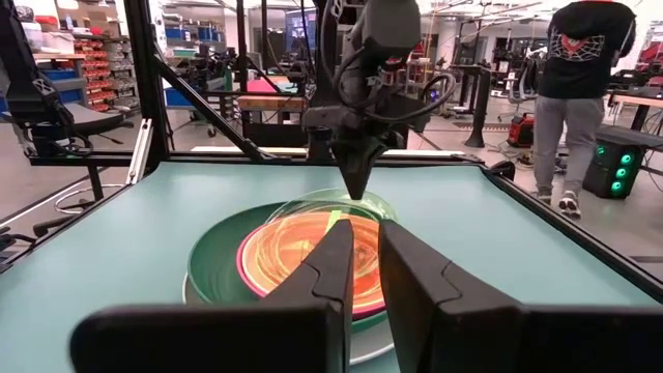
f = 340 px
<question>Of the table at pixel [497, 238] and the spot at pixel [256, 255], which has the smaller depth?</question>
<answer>spot at pixel [256, 255]</answer>
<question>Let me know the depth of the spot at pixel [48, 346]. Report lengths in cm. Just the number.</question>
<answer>28.3</answer>
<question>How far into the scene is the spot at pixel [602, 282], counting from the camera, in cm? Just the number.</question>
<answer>38.9</answer>
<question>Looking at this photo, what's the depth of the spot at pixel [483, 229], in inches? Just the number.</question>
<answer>19.8</answer>
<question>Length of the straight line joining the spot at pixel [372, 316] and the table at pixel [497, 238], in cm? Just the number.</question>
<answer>27.2</answer>
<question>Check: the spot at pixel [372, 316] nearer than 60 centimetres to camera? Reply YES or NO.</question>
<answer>YES</answer>
